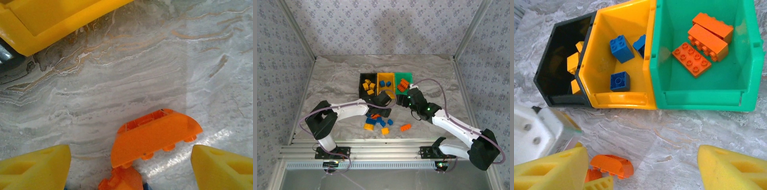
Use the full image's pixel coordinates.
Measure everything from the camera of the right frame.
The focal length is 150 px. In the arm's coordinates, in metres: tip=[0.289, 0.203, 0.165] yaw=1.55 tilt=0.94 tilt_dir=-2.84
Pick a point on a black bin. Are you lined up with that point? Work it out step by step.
Black bin: at (553, 97)
Going straight down, the gripper lands at: (686, 159)
Error right in the image ≈ -0.237 m
Error up in the image ≈ 0.123 m
Image right, in the arm's axes = (cos(yaw), sin(yaw)) = (cos(1.55), sin(1.55)) = (0.021, 1.000)
Image up, in the arm's axes = (-sin(yaw), cos(yaw)) = (-1.000, 0.021)
Move = error right × image right + error up × image up = -0.237 × (0.021, 1.000) + 0.123 × (-1.000, 0.021) = (-0.128, -0.234) m
Goal = tip + move = (0.289, 0.203) + (-0.128, -0.234) = (0.161, -0.031) m
Length of the move = √((-0.128)² + (-0.234)²) = 0.267 m
Lined up (within 0.02 m)? 0.267 ≥ 0.02, so no
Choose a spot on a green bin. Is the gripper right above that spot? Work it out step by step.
Green bin: at (703, 99)
Going straight down, the gripper lands at: (686, 159)
Error right in the image ≈ 0.040 m
Error up in the image ≈ 0.070 m
Image right, in the arm's axes = (cos(yaw), sin(yaw)) = (cos(1.55), sin(1.55)) = (0.021, 1.000)
Image up, in the arm's axes = (-sin(yaw), cos(yaw)) = (-1.000, 0.021)
Move = error right × image right + error up × image up = 0.040 × (0.021, 1.000) + 0.070 × (-1.000, 0.021) = (-0.069, 0.041) m
Goal = tip + move = (0.289, 0.203) + (-0.069, 0.041) = (0.220, 0.244) m
Length of the move = √((-0.069)² + 0.041²) = 0.080 m
Lined up (within 0.02 m)? 0.080 ≥ 0.02, so no
